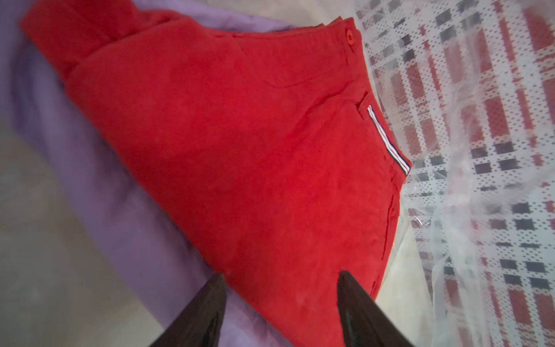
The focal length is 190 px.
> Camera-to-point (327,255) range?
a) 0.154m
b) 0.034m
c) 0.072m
a)
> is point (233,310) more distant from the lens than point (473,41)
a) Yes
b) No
b)
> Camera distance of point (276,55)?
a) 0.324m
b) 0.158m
b)
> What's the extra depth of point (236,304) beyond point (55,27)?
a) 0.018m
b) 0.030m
b)
